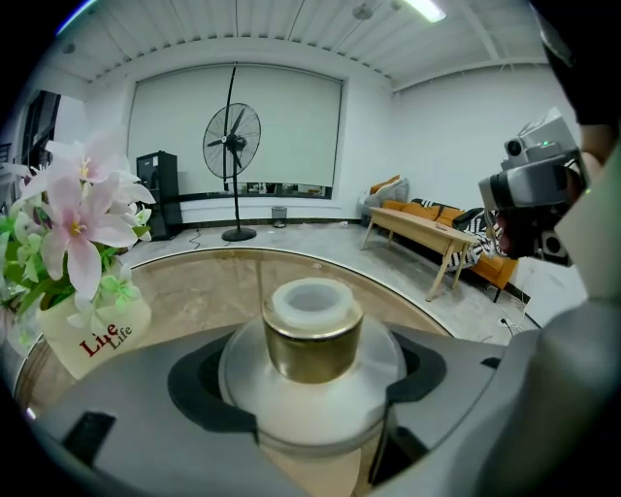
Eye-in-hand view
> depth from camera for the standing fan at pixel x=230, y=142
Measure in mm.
Looks like 1162 mm.
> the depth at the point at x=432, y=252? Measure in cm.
157.9 cm.
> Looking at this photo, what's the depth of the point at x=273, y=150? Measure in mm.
1919 mm from the camera.
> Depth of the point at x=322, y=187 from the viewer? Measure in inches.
103.1 in.
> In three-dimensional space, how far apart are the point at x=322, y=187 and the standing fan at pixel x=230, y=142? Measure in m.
My estimate is 1.776 m.
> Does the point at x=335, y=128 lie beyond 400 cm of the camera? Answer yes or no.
No
